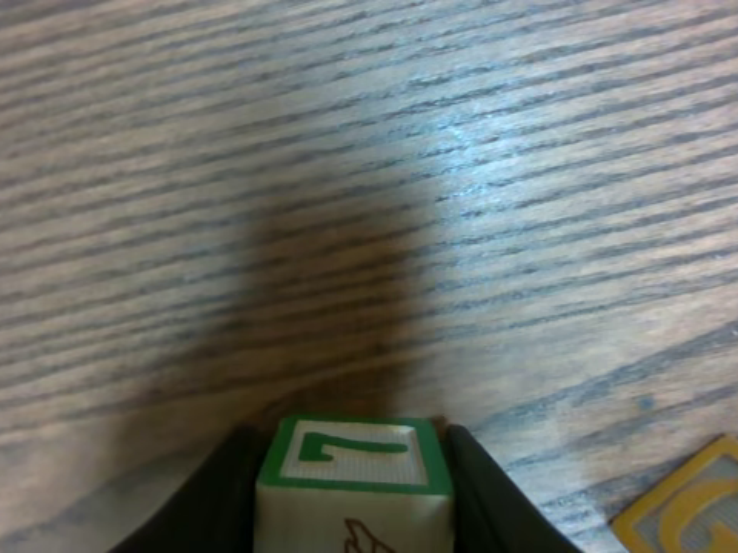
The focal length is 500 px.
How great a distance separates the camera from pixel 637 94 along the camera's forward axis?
0.318 ft

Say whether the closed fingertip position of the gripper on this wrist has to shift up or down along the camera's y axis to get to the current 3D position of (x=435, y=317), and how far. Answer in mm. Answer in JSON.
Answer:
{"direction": "up", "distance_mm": 26}

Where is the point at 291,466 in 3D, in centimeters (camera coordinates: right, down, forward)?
(-1.3, 3.1, 8.1)

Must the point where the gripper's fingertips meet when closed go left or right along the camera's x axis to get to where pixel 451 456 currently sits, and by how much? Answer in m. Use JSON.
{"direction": "right", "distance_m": 0.021}

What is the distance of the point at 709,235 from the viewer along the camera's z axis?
0.10m

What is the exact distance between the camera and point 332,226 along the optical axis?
0.322 feet

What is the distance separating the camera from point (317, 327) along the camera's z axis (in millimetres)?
100

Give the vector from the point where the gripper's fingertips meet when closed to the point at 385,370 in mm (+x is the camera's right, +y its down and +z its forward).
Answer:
(10, -15, 6)

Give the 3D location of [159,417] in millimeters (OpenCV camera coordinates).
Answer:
(-44, 29, 101)

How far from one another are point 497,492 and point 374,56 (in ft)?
0.26

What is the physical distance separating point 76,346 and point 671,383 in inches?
4.73

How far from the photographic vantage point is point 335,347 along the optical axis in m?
0.10

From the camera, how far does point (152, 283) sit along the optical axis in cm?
9.8

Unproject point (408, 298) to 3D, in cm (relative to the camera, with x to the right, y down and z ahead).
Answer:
(0.8, 0.4, 9.9)

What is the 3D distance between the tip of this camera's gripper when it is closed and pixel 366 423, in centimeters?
0.9

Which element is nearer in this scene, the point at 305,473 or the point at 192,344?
the point at 305,473

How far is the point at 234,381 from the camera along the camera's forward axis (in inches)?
3.95

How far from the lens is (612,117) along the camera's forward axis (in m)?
0.10

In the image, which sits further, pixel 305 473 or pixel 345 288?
pixel 345 288

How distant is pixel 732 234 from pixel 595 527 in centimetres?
6.4

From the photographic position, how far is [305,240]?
3.87 inches

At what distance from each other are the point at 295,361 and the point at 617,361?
0.209ft

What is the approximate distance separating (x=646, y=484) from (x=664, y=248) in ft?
0.16

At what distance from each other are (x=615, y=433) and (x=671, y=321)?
25mm
